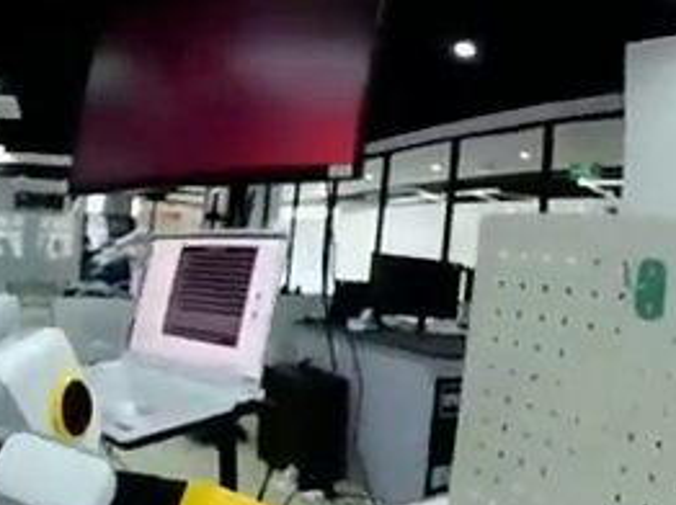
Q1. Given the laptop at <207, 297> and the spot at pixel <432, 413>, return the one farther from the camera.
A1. spot at pixel <432, 413>

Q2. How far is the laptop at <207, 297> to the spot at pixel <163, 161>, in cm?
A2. 23.0

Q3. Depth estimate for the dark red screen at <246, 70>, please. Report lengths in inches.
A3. 28.4

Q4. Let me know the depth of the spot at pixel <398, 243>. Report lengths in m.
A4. 5.305

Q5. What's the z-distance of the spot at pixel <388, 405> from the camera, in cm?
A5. 240.3

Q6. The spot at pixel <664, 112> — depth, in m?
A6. 2.420

